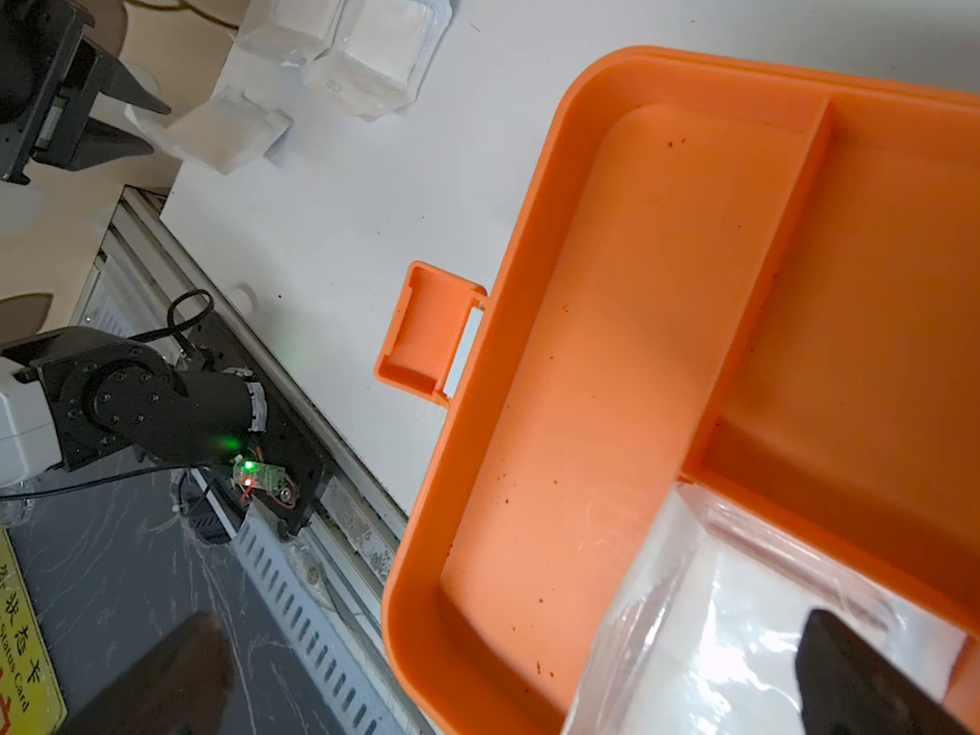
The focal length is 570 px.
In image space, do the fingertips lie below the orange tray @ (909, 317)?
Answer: Yes.
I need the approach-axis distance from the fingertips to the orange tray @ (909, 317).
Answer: The orange tray @ (909, 317): 8 centimeters.
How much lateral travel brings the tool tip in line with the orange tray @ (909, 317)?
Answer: That's 11 centimeters to the right.
